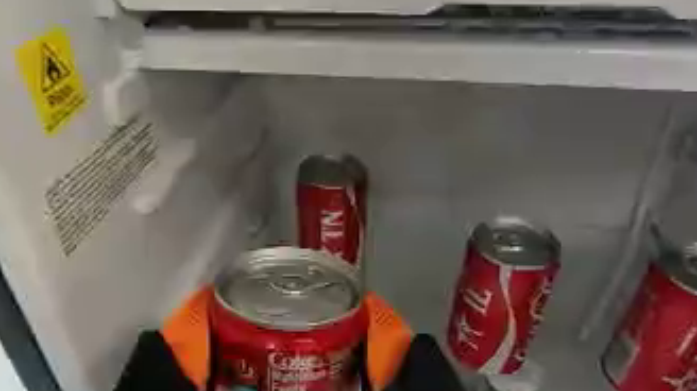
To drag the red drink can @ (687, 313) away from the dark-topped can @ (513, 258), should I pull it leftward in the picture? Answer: no
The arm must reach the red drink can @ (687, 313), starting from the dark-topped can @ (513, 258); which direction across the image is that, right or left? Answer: right
